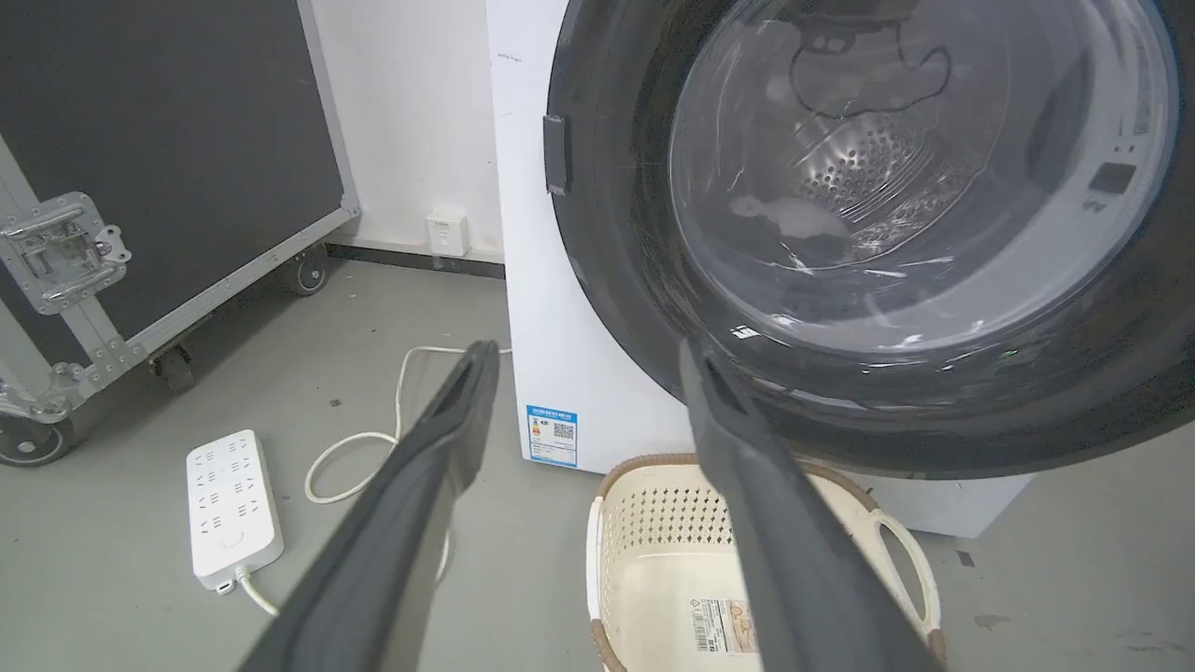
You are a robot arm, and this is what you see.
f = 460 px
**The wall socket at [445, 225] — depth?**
110.7 cm

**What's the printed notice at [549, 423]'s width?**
6.7 cm

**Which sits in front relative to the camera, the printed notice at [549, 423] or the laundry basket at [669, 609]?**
The laundry basket

